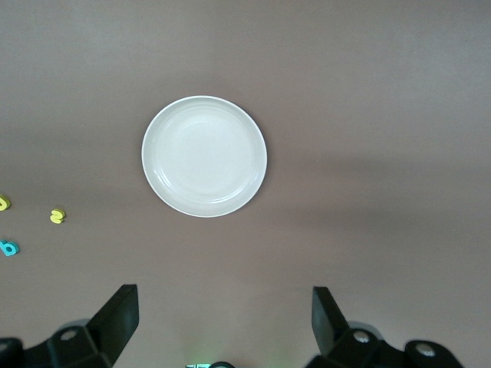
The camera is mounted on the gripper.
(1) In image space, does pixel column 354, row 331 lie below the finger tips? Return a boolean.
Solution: true
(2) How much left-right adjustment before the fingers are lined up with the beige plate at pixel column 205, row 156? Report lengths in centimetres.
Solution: left: 5.6 cm
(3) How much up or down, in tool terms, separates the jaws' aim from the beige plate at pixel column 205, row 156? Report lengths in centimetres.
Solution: up: 6.9 cm
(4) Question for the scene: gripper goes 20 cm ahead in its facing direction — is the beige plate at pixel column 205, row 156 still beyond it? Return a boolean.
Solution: true
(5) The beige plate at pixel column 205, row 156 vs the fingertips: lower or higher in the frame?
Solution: higher
